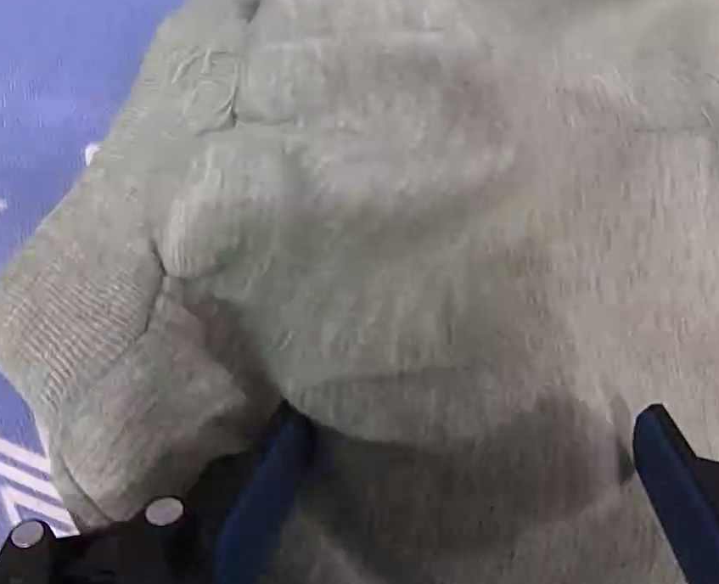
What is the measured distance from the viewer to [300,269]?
12.9 centimetres

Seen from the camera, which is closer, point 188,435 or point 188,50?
point 188,435

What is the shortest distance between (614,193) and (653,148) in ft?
0.097

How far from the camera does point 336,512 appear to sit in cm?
12.1

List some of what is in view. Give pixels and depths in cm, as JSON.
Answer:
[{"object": "bed", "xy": [72, 14], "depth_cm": 18.4}, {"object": "gray pants", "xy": [513, 210], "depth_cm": 14.0}]

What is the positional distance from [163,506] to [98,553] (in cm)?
1.6

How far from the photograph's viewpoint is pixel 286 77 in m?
0.139

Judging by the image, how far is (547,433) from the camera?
122 mm

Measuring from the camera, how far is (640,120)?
0.161m

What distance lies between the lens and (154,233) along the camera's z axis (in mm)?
130

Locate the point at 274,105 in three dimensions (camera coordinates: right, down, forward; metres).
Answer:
(-0.025, -0.051, 0.140)

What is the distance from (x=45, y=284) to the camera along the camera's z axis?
0.122 meters

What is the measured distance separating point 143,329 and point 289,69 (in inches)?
3.18

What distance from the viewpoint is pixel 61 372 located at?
11.2 centimetres

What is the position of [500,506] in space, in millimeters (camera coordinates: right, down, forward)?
(33, 53, 118)

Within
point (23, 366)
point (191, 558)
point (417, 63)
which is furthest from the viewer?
point (417, 63)

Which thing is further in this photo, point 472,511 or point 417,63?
point 417,63

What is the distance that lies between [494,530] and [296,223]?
0.089m
